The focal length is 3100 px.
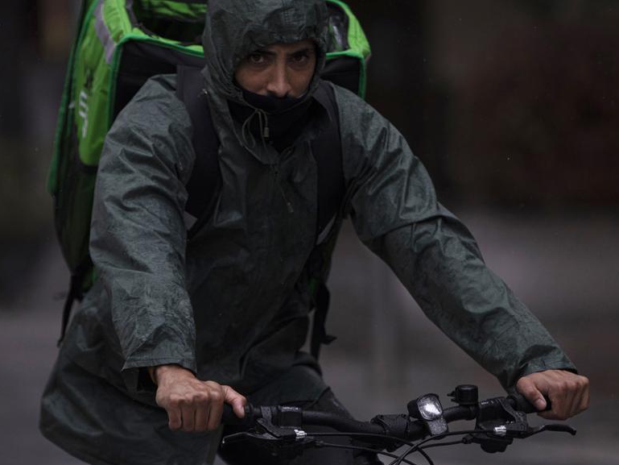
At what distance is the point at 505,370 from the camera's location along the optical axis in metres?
6.12

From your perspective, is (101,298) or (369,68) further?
(369,68)

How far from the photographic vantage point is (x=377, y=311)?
61.8ft

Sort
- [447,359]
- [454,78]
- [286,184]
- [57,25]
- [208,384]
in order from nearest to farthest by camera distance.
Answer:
[208,384] < [286,184] < [447,359] < [454,78] < [57,25]

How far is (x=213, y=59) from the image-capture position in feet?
20.2

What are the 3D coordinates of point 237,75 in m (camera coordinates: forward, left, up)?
(6.13, 0.14, 0.31)

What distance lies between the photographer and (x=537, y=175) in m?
24.3

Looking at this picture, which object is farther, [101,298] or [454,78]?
[454,78]

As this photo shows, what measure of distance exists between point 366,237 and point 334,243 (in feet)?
1.87

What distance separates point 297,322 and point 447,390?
1207 cm

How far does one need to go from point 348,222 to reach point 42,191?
2.78m

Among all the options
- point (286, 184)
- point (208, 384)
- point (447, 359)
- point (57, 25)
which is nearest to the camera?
point (208, 384)

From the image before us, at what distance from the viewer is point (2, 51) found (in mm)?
32705

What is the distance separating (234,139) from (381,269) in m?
12.1

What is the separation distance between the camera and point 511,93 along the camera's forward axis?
958 inches

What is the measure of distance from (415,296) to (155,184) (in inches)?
27.8

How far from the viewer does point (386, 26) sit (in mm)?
36933

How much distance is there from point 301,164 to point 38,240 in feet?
67.1

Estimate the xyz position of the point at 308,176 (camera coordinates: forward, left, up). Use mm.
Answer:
(6445, 2, 117)

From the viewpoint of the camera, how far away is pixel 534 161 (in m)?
24.1

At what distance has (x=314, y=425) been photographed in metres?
6.00

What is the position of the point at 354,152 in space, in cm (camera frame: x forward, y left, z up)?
(655, -10, 17)

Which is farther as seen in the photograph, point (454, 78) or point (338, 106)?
point (454, 78)
